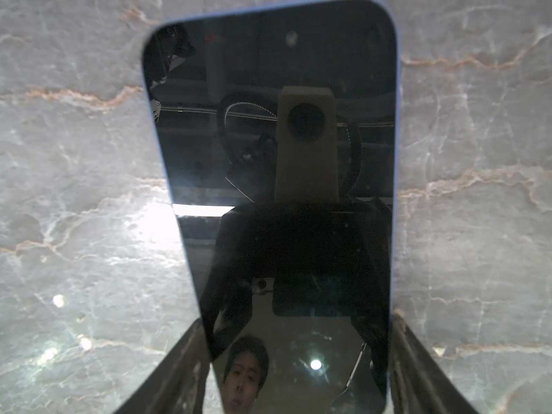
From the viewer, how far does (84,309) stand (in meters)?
0.10

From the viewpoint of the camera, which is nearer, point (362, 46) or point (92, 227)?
point (362, 46)

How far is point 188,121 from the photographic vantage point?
78 millimetres

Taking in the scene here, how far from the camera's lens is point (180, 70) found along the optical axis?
0.244ft

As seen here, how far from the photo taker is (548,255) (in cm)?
8.0

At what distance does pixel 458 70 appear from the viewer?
6.7 cm

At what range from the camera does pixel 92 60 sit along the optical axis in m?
0.08

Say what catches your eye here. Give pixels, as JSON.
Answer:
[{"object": "blue-edged phone", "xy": [271, 161]}]

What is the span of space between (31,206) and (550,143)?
182 mm

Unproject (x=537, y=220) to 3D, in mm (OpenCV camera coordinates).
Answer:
(95, 5, 77)

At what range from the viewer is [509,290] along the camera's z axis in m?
0.09

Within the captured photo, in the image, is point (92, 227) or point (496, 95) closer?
point (496, 95)

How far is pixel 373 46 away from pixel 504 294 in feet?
0.33

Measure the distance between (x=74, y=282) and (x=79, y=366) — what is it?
4.1cm

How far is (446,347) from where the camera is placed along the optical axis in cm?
9.5

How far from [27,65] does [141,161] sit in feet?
0.14

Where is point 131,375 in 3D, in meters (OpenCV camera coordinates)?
(-0.063, 0.070, 0.113)

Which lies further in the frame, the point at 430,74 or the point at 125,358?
the point at 125,358
